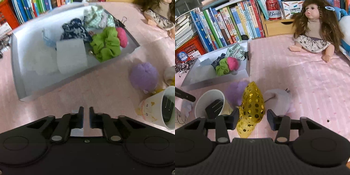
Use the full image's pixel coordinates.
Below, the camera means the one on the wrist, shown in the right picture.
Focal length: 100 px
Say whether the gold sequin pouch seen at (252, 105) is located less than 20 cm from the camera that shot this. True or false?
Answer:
true
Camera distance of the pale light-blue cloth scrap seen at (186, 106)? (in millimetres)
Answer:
around 299 mm
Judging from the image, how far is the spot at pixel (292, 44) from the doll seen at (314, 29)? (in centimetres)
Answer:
around 12.3 cm
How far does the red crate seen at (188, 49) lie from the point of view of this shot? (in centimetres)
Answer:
around 48.0 cm
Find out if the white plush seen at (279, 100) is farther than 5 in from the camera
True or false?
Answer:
true
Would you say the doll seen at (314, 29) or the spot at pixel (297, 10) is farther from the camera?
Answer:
the spot at pixel (297, 10)
